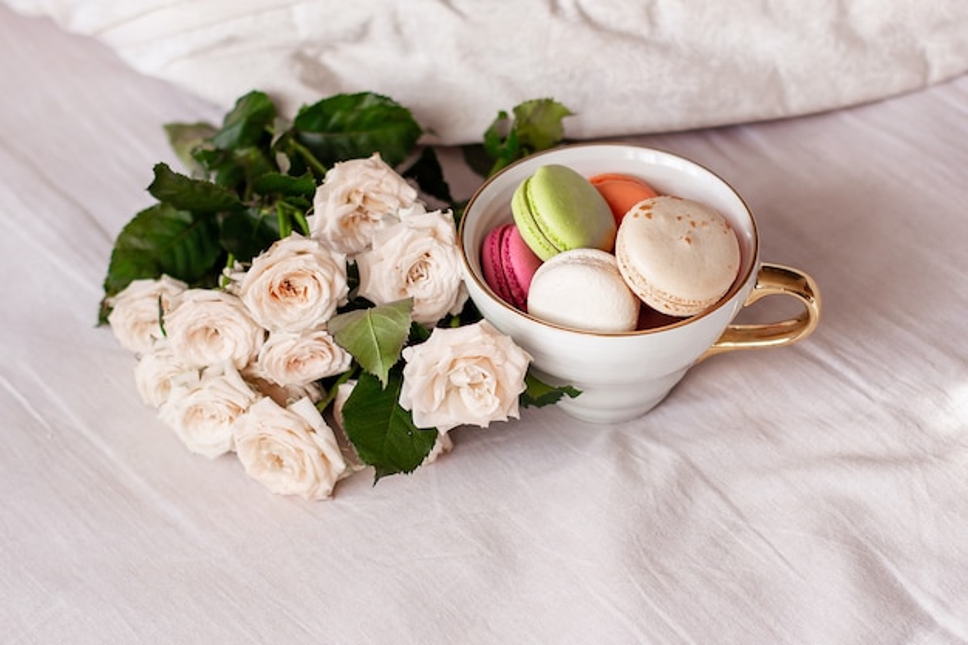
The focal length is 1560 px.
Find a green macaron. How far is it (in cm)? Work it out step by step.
Location: (562, 212)
Opposite edges: (515, 192), (614, 235)
Size in the image = √((614 - 515)² + (235 - 192)²) = 108 px
True size ≈ 4.1 cm
Depth = focal length × true size / size in the image = 1560 × 4.1 / 108 = 59.2 cm
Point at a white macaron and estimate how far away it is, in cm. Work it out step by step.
Location: (583, 293)
Opposite edges: (532, 279), (639, 307)
Size in the image = √((639 - 532)² + (307 - 279)²) = 111 px
True size ≈ 4.0 cm
Depth = focal length × true size / size in the image = 1560 × 4.0 / 111 = 56.2 cm
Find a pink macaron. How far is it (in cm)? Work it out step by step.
Location: (509, 265)
Opposite edges: (500, 226), (521, 310)
Size in the image = √((521 - 500)² + (310 - 226)²) = 87 px
True size ≈ 3.3 cm
Depth = focal length × true size / size in the image = 1560 × 3.3 / 87 = 59.2 cm
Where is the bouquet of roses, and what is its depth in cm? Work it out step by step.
Location: (314, 291)
Opposite edges: (101, 310), (458, 282)
Size in the image = √((458 - 101)² + (310 - 282)²) = 358 px
True size ≈ 13.8 cm
Depth = focal length × true size / size in the image = 1560 × 13.8 / 358 = 60.1 cm
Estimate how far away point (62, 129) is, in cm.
77.9
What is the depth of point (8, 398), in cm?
64.5
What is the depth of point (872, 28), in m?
0.727
